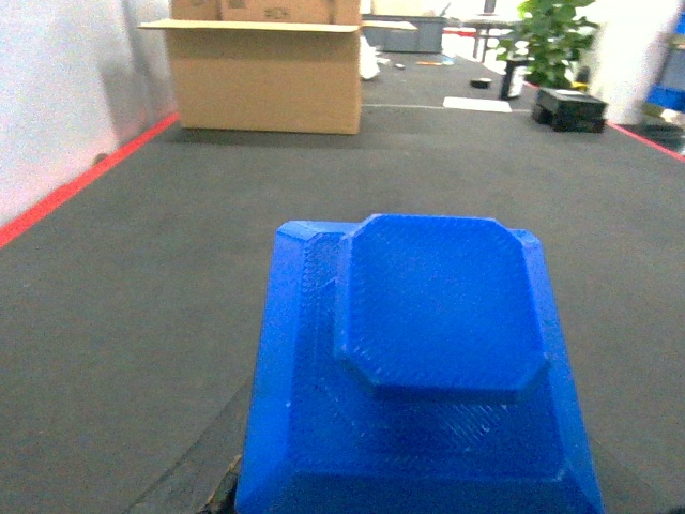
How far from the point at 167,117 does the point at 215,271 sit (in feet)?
2.853

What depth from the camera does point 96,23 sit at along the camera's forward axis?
2.947ft

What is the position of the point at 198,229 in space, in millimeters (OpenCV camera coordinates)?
(-237, -60, 665)

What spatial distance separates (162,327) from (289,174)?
1.579 ft

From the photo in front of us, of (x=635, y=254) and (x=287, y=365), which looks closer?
(x=287, y=365)

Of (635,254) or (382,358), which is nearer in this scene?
(382,358)

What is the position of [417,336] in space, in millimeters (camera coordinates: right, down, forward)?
(9, 10, 63)

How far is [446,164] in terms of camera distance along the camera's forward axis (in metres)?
0.950

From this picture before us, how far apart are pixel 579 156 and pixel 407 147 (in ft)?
1.343

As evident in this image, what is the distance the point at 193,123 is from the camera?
3.625 feet

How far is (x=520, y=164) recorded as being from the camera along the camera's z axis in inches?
38.06

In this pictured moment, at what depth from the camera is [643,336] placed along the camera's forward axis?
0.476 metres

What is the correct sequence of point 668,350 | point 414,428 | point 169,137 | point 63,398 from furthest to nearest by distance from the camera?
point 169,137 → point 668,350 → point 63,398 → point 414,428

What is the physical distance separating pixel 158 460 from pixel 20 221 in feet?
1.821

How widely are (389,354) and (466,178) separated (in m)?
0.876

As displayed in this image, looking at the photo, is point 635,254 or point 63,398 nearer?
point 63,398

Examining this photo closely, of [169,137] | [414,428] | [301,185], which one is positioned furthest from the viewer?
[169,137]

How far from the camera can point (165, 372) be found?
0.415m

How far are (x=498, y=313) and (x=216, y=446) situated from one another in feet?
0.157

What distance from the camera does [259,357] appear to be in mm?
65

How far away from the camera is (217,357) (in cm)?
43.4

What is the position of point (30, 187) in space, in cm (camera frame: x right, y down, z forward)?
(-54.1, -13.6, 72.2)

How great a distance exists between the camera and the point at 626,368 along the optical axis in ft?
1.424
